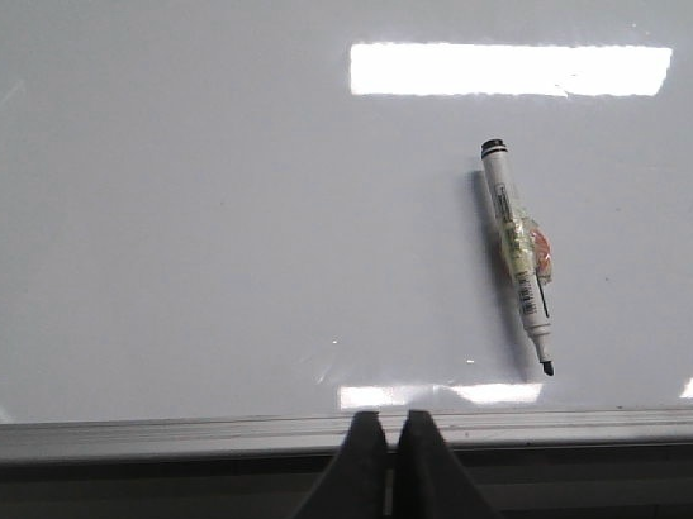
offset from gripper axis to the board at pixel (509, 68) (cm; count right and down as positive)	[7.9, -5.7]
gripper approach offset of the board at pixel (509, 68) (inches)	12.8
